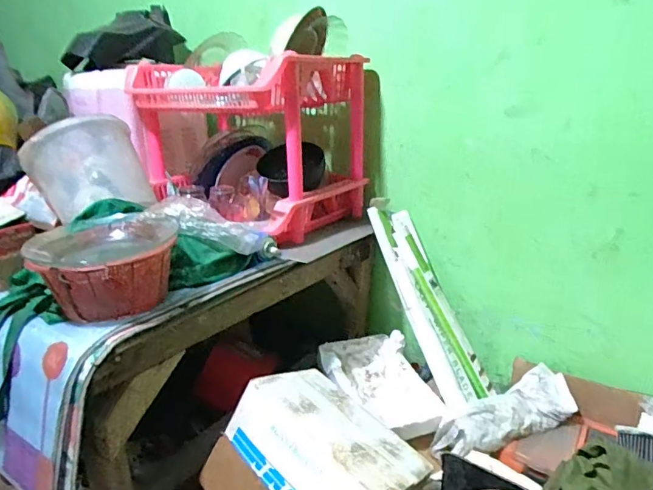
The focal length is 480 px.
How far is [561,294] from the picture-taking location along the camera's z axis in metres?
0.96

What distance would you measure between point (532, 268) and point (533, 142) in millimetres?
251

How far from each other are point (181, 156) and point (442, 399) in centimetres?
85.1

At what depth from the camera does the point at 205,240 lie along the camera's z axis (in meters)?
0.79

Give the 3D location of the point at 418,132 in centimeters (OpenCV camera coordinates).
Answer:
(19.5, -23.9, 103.0)

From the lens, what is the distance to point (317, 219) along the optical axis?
1.06 metres

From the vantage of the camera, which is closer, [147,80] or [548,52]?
[548,52]

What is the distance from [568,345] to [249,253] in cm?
66.4

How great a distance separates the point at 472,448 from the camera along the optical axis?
0.88 m

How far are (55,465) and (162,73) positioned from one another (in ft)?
2.62

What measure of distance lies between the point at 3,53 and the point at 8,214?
112.8 cm

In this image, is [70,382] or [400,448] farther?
[400,448]

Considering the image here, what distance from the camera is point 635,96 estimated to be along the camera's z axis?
2.678 feet

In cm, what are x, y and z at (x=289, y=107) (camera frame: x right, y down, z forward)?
(-6.7, -24.6, 86.9)

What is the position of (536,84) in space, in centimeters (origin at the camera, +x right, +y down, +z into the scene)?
(38.7, -29.5, 89.3)

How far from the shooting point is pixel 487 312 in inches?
41.53

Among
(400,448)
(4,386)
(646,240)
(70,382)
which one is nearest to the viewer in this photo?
(70,382)

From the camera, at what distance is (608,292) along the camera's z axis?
915mm

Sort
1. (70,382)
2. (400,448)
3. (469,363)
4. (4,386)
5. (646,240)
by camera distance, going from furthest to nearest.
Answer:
(469,363) > (646,240) > (400,448) > (4,386) > (70,382)

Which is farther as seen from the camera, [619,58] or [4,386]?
[619,58]

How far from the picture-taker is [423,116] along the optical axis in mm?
1014

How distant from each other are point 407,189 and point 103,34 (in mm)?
762

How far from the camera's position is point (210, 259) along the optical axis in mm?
786
